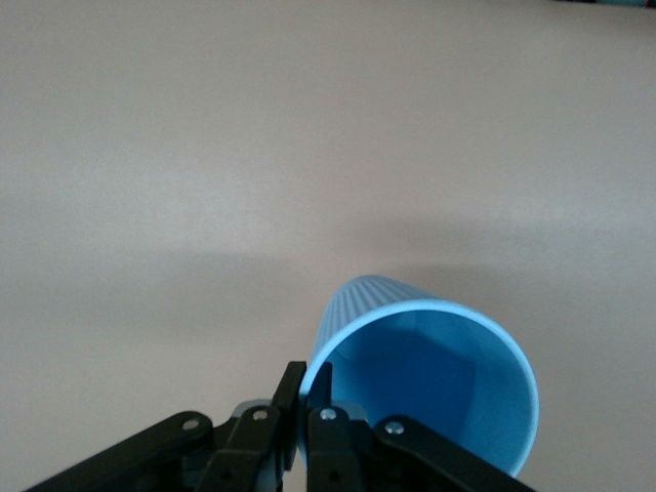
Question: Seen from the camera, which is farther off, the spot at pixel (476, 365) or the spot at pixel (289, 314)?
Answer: spot at pixel (289, 314)

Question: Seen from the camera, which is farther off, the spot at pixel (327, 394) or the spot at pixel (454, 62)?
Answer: spot at pixel (454, 62)

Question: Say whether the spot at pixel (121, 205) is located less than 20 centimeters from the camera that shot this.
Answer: no

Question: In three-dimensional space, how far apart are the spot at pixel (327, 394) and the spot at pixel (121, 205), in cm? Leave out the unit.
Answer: 30.0

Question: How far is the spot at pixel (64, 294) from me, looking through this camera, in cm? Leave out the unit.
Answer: 35.8

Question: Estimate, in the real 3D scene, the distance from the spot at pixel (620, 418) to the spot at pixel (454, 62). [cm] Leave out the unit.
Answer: 36.3

